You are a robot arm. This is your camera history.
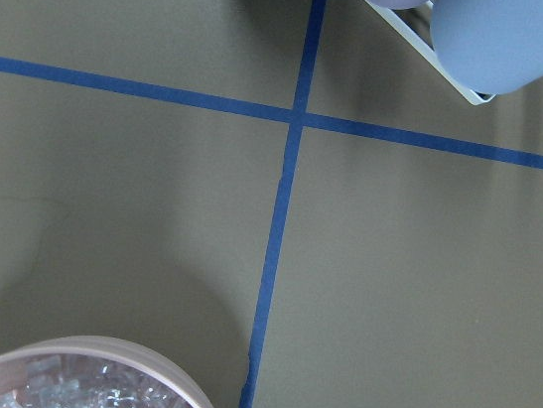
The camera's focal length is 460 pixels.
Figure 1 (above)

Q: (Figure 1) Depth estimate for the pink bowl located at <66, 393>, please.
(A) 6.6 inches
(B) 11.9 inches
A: (B) 11.9 inches
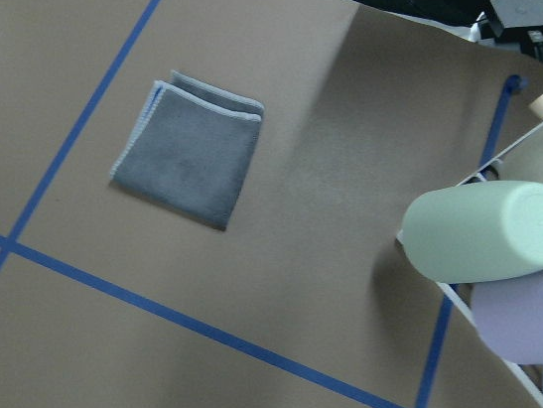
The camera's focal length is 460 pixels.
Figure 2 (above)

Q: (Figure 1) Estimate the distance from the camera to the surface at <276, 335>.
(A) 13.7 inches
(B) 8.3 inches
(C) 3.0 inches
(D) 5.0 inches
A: (A) 13.7 inches
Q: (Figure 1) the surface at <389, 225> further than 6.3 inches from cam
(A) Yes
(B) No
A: (A) Yes
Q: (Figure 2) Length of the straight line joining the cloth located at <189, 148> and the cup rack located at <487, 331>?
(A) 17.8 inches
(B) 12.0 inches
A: (B) 12.0 inches
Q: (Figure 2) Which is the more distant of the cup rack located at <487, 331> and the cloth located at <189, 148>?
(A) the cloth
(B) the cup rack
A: (A) the cloth
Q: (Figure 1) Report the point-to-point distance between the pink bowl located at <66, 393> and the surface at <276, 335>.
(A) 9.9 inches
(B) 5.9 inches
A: (B) 5.9 inches
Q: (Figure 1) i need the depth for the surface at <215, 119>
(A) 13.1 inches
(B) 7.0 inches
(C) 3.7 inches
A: (A) 13.1 inches
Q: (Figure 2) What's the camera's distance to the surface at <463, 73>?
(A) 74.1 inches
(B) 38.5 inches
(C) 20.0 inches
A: (C) 20.0 inches
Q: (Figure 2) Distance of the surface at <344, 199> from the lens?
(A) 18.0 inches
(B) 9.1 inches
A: (A) 18.0 inches
